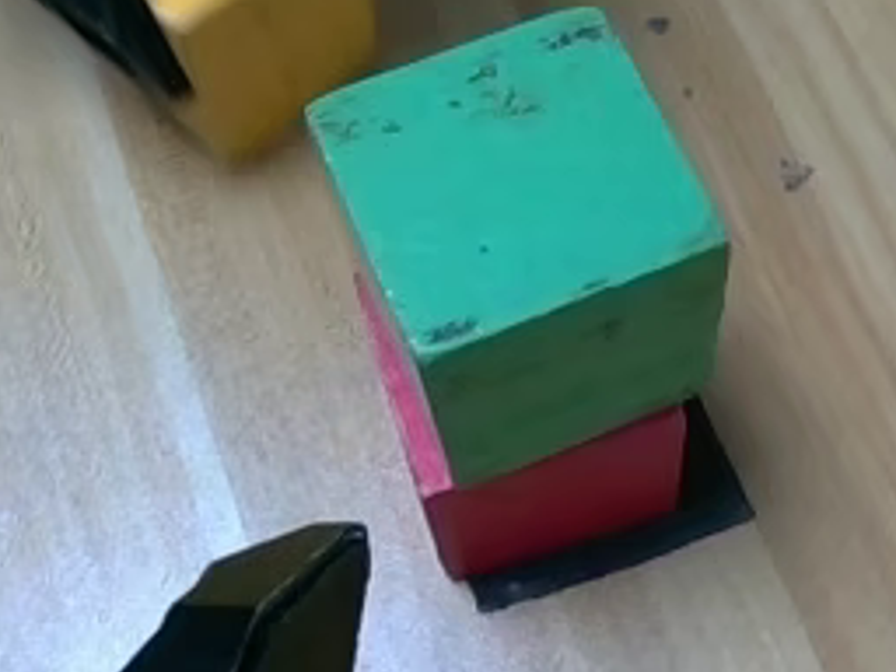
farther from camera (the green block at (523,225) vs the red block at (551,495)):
the red block
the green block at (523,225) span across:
1.5in
